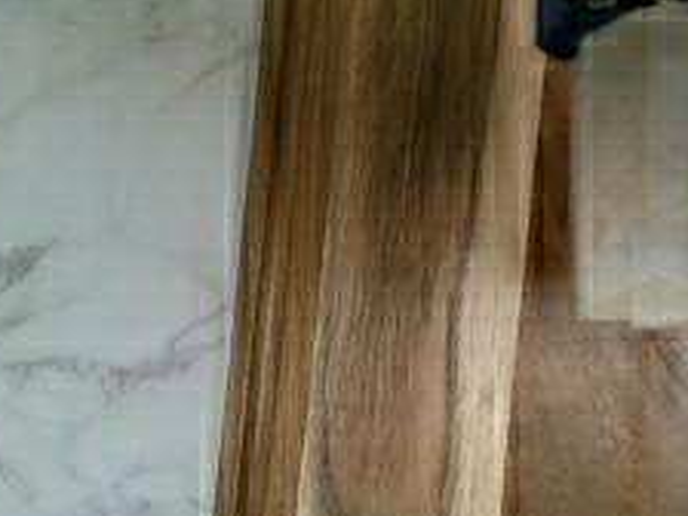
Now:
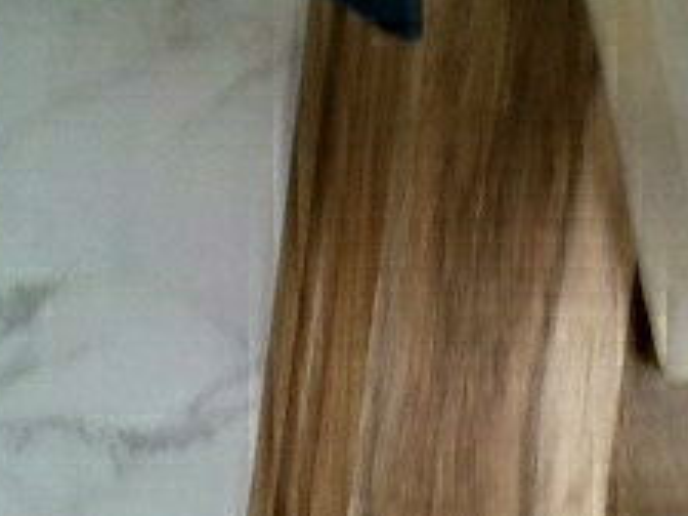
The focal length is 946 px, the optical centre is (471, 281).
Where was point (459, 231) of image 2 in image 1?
[391, 191]
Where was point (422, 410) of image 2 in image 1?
[364, 334]
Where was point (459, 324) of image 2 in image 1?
[392, 264]
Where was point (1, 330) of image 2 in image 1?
[1, 284]
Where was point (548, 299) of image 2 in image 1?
[462, 244]
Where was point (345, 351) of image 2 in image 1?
[300, 289]
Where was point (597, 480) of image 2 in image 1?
[504, 385]
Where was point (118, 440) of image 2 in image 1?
[107, 374]
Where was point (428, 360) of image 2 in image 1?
[368, 295]
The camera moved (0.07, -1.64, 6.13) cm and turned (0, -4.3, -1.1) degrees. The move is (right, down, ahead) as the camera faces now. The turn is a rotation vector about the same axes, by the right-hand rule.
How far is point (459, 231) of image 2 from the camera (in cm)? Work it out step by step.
In image 1: (391, 191)
Lens distortion: small
Without the rotation = (391, 191) rotated by (0, 4.3, 1.1) degrees = (464, 190)
Shift in y = 190 - 231 = -41 px
Pixels from centre = 190 - 281 = -91 px
Depth = (focal length · move down - pixels from centre · move ahead) / shift = (946 · (-1.64) - (-91) · 6.13) / (-41) = (-1551.44 - (-557.83)) / (-41) = -993.61 / (-41) = 24.2 cm
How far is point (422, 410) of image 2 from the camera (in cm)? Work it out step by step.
In image 1: (364, 334)
Lens distortion: small
Without the rotation = (364, 334) rotated by (0, 4.3, 1.1) degrees = (434, 332)
Shift in y = 332 - 410 = -78 px
Pixels from centre = 332 - 281 = 51 px
Depth = (focal length · move down - pixels from centre · move ahead) / shift = (946 · (-1.64) - 51 · 6.13) / (-78) = (-1551.44 - 312.63) / (-78) = -1864.07 / (-78) = 23.9 cm
